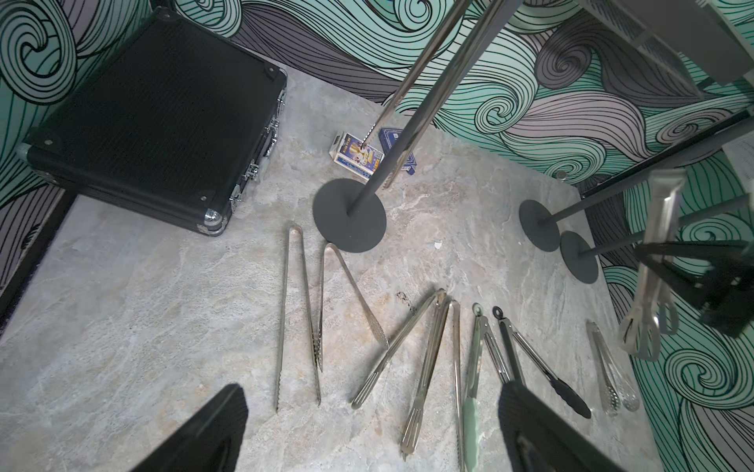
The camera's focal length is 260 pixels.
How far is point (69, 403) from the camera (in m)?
0.289
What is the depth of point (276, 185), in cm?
46.1
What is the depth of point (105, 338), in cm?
31.7
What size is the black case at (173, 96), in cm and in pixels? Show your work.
True size ≈ 29.9 cm
Edge pixels: (116, 205), (208, 31)
Size in the image = √((208 − 116)² + (205 − 31)²) = 197 px
